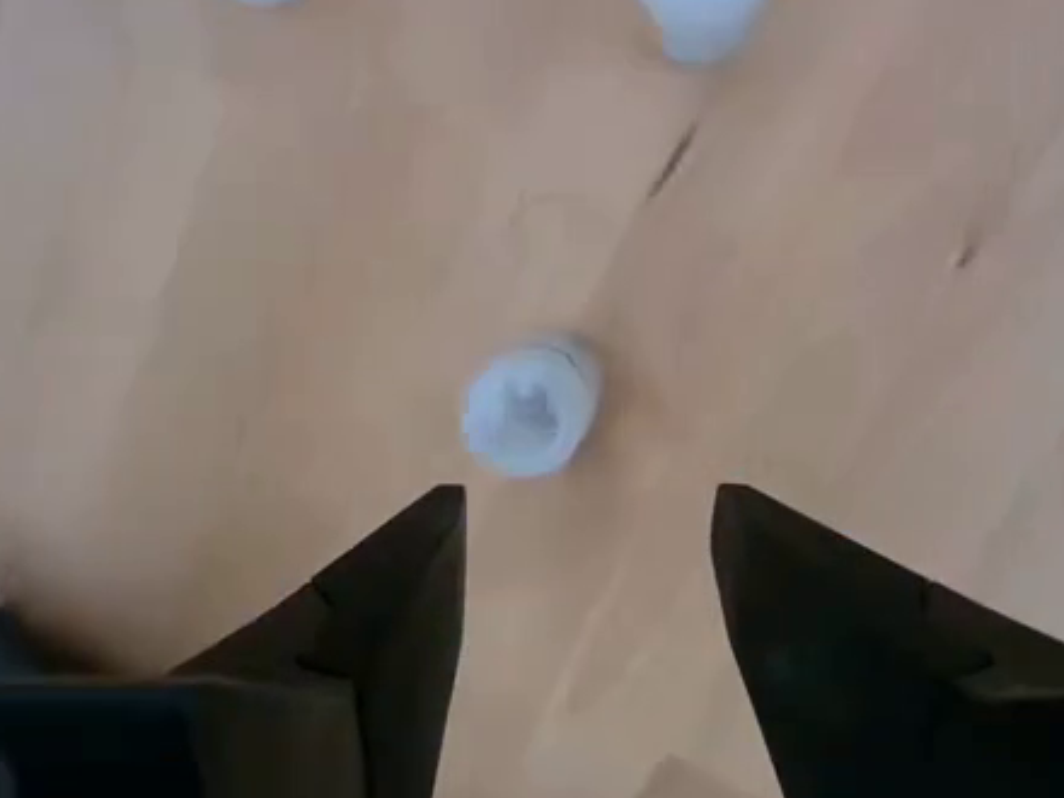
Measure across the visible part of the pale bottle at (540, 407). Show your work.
Real size ≈ 3.1 cm
Opposite edges: (480, 377), (589, 431)
Apparent size = √((589 − 480)² + (431 − 377)²) = 122 px
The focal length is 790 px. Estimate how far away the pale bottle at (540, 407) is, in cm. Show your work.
Distance = focal length × real size / apparent size = 790 × 3.1 / 122 = 20.1 cm
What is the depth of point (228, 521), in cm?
29.7
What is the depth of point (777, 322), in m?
0.242
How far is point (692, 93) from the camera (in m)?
0.235
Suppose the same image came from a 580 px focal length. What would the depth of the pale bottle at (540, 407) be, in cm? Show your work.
Distance = focal length × real size / apparent size = 580 × 3.1 / 122 = 14.7 cm
